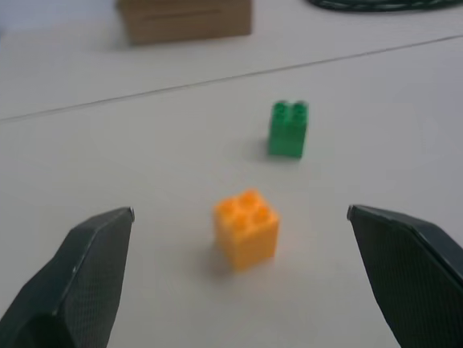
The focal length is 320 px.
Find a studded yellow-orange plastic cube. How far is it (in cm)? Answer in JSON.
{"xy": [246, 221], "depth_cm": 18.2}
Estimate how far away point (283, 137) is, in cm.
25.5
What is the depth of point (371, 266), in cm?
8.7
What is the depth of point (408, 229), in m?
0.072
